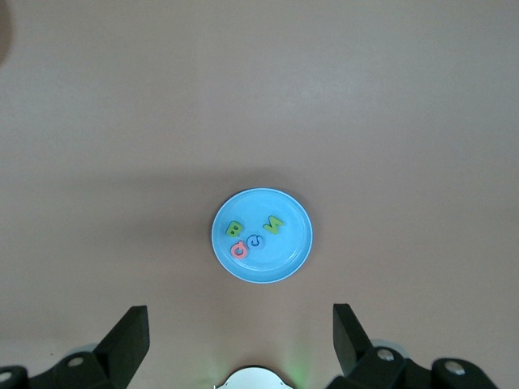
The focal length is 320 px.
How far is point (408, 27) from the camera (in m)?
0.55
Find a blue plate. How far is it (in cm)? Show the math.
Pixel: (262, 227)
Edges: (212, 235), (312, 235)
Span in pixels = 312 - 212 = 100 px
Actual span ≈ 19.8 cm
Distance from the camera = focal length * actual span / span in pixels = 320 * 19.8 / 100 = 63.4 cm
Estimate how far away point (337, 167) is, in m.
0.61
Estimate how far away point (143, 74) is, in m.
0.57
